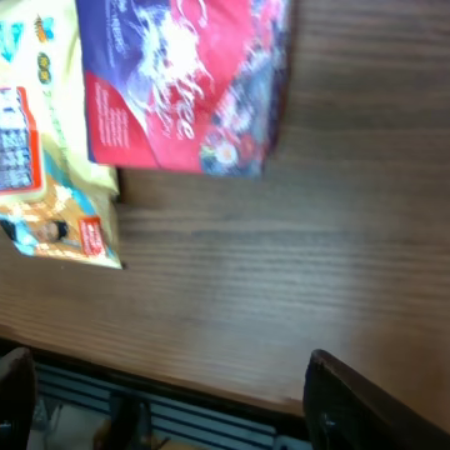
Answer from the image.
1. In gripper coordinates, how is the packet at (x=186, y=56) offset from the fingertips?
Right by 0.9 cm, up by 6.2 cm and forward by 17.0 cm
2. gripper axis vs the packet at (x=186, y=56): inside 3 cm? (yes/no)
No
